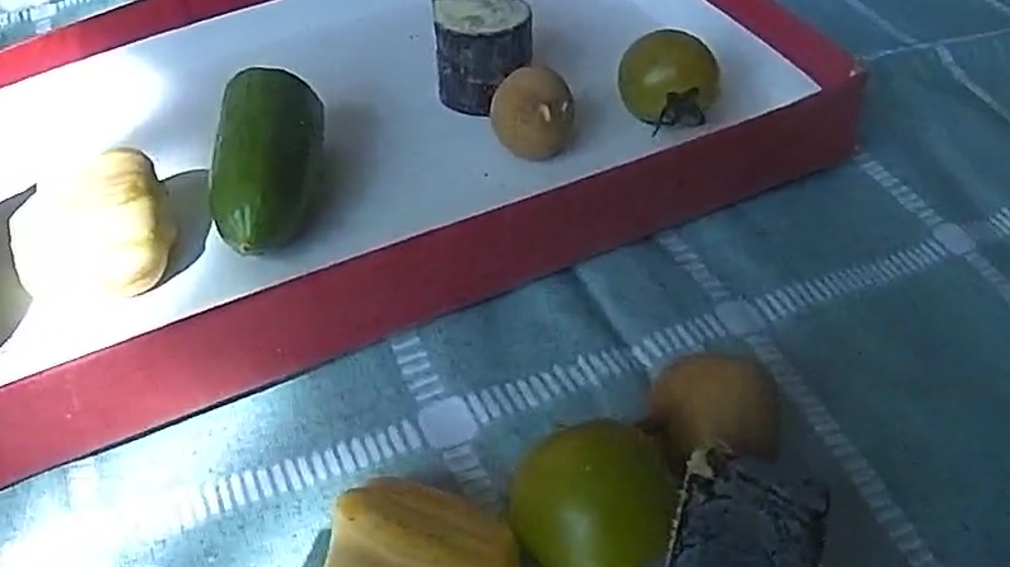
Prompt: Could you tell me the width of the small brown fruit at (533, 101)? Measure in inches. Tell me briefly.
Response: My estimate is 1.0 inches.

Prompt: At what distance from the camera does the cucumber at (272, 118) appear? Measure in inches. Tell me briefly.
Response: It's 10.7 inches away.

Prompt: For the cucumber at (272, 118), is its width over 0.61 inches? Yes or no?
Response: yes

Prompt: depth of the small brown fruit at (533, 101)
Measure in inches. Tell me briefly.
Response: Its depth is about 11.3 inches.

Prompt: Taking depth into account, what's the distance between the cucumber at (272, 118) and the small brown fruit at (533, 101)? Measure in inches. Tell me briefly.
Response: I'd say 3.2 inches.

